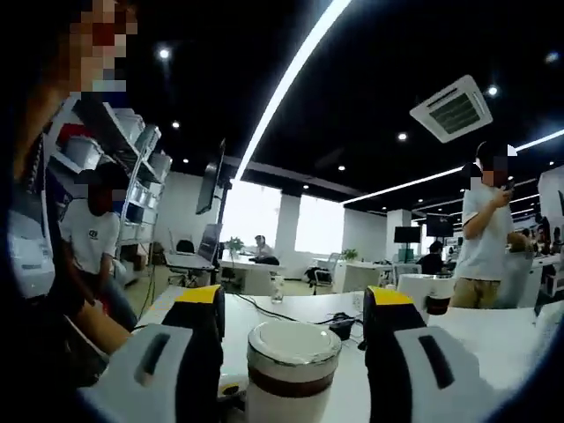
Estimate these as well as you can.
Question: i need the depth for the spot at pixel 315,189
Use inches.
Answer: That's 215.3 in.

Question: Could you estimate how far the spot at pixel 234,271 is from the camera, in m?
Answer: Roughly 3.198 m.

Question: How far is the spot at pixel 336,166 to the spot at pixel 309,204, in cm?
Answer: Best guess: 166.6 cm.

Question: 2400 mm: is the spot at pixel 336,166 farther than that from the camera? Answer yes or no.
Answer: yes

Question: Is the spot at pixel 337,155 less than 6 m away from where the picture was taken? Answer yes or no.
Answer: yes

